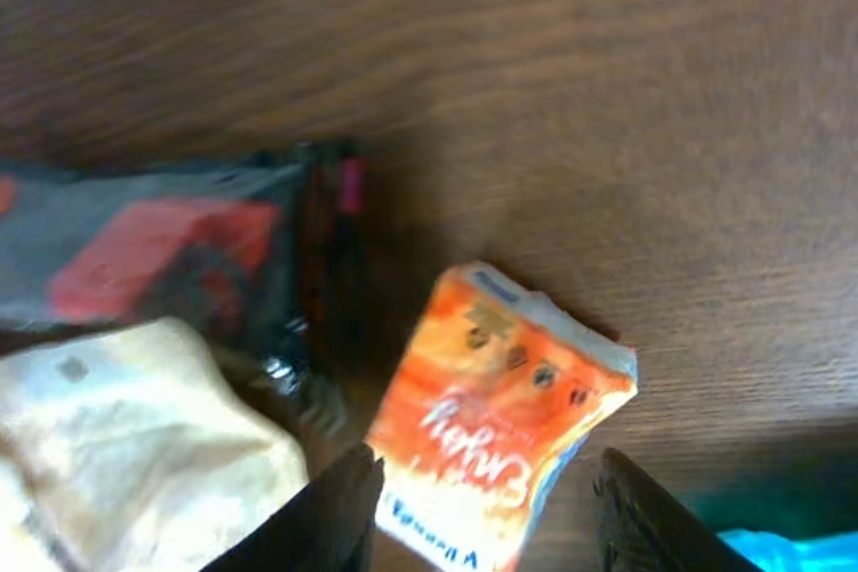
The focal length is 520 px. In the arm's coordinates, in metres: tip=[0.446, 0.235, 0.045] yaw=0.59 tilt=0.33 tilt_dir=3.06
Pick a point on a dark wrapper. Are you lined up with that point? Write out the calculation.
Dark wrapper: pixel (169, 253)
Going straight down, the gripper lands at: (512, 412)
Gap right in the picture ≈ -0.100 m
Gap up in the picture ≈ 0.031 m
Picture right, in the arm's axes = (cos(yaw), sin(yaw)) = (cos(0.59), sin(0.59)) = (0.831, 0.556)
Picture up, in the arm's axes = (-sin(yaw), cos(yaw)) = (-0.556, 0.831)
Move = gap right × picture right + gap up × picture up = -0.100 × (0.831, 0.556) + 0.031 × (-0.556, 0.831) = (-0.100, -0.030) m
New position = tip + move = (0.446, 0.235) + (-0.100, -0.030) = (0.346, 0.205) m
Distance to move = √((-0.100)² + (-0.030)²) = 0.104 m
Lined up (within 0.02 m)? 0.104 ≥ 0.02, so no
